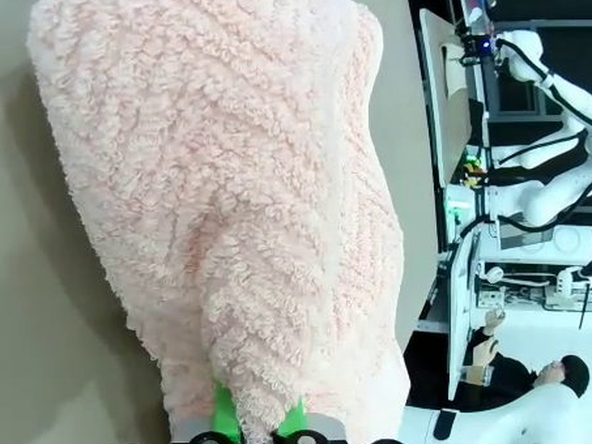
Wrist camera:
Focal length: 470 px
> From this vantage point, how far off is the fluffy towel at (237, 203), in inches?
Roughly 4.8 in.
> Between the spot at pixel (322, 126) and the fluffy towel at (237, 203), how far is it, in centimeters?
I'd say 3.1 cm.
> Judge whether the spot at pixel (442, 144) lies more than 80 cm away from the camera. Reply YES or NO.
YES
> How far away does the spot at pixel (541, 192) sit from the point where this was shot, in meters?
That's 1.532 m.
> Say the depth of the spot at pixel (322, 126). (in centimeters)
Depth: 12.7 cm.
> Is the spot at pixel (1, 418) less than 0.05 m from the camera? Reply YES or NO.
NO
